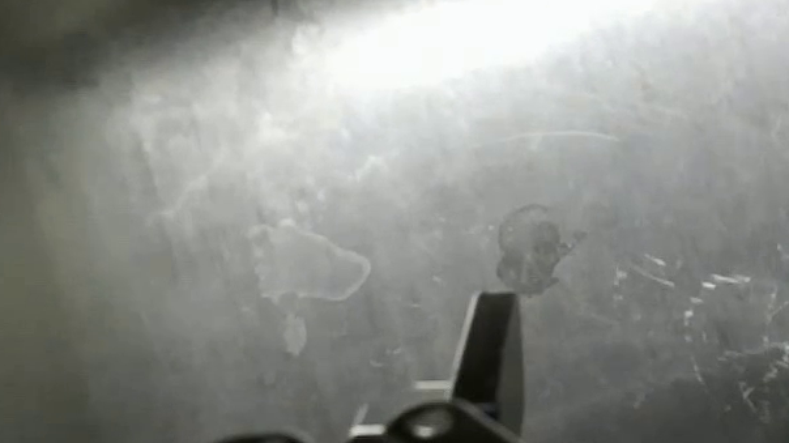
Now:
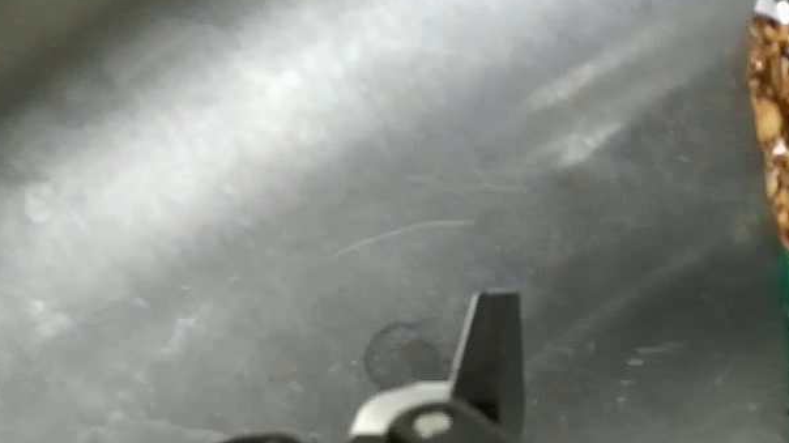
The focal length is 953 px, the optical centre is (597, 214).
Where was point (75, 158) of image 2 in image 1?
[347, 11]
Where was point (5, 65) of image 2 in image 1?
out of view
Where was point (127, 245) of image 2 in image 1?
[356, 87]
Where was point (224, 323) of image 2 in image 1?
[403, 168]
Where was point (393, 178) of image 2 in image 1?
[575, 90]
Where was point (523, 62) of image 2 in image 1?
[700, 31]
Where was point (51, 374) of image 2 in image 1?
[253, 172]
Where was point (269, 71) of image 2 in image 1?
out of view
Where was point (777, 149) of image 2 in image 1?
out of view
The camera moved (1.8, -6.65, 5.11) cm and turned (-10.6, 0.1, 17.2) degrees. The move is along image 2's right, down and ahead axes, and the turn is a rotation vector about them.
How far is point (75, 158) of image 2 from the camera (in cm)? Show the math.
In image 1: (347, 11)
Lens distortion: small
Without the rotation = (347, 11) rotated by (10.6, -0.1, -17.2) degrees = (254, -90)
Shift in y = -90 - 158 = -248 px
Pixels from centre = -90 - 214 = -304 px
Depth = (focal length * move down - pixels from centre * move ahead) / shift = (953 * (-6.65) - (-304) * 5.11) / (-248) = (-6337.45 - (-1553.44)) / (-248) = -4784.01 / (-248) = 19.3 cm
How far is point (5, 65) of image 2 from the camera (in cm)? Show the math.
In image 1: out of view, so can't triangulate
Estimated depth ~ 18.4 cm
